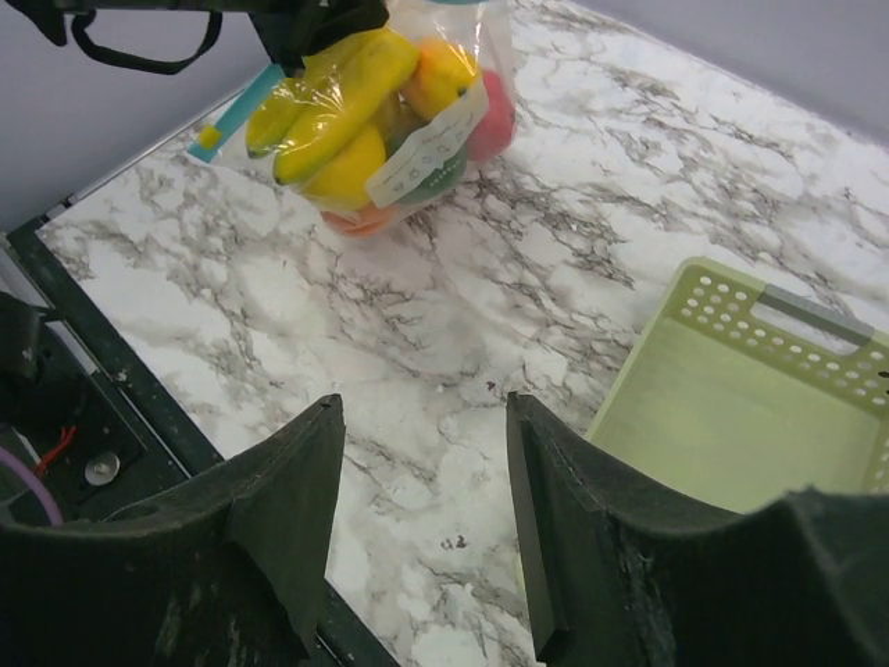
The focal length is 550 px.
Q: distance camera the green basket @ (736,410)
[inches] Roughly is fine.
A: around 18 inches
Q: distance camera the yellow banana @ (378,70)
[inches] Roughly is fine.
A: around 15 inches
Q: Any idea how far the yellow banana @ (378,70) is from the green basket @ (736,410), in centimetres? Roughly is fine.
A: around 39 centimetres
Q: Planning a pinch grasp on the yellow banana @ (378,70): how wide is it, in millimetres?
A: around 36 millimetres
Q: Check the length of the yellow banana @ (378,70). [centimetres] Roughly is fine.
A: around 14 centimetres
